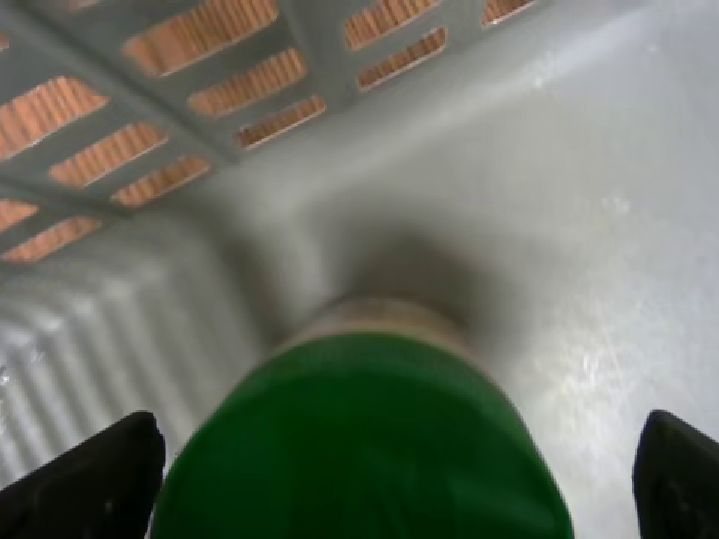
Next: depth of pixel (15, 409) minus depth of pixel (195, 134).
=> 5.0 cm
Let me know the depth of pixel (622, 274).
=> 14.9 cm
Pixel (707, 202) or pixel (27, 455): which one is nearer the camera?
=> pixel (707, 202)
